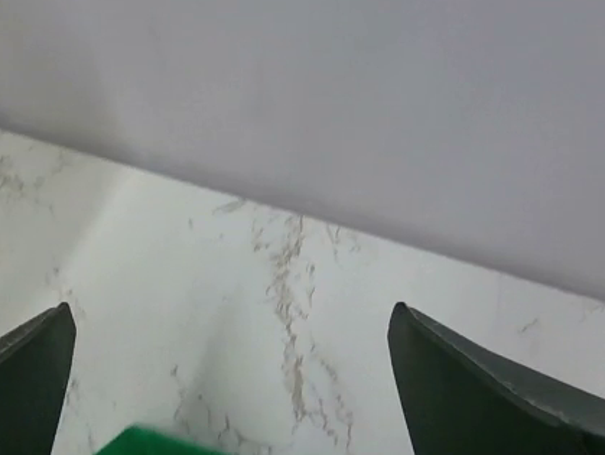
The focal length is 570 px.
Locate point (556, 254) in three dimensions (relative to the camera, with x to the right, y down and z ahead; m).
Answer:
(0.114, 0.013, 0.268)

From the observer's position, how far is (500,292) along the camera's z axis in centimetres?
27.5

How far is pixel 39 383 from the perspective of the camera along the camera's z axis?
117 mm

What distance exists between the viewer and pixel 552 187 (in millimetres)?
239

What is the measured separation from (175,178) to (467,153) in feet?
0.48

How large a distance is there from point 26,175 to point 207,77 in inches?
4.64

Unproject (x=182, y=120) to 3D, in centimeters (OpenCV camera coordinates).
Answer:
(-5.8, -5.1, 26.8)

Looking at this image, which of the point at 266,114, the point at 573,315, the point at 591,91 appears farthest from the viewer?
the point at 573,315

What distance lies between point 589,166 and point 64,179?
0.788ft

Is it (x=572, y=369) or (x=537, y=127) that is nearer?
(x=537, y=127)

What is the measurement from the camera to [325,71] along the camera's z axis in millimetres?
225

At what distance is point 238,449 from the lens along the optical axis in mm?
216

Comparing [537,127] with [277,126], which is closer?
[537,127]

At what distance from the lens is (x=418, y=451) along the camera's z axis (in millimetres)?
132

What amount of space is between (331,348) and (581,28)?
0.15 meters

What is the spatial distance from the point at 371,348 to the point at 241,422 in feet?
0.21

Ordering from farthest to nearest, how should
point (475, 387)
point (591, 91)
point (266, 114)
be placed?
1. point (266, 114)
2. point (591, 91)
3. point (475, 387)

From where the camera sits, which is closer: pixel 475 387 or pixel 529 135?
pixel 475 387

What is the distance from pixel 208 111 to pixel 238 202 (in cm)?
5.2

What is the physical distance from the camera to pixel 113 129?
28.7 centimetres

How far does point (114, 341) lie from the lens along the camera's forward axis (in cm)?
23.5

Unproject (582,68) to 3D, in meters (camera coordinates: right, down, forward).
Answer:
(0.091, -0.052, 0.197)

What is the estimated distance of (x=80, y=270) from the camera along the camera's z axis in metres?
0.25
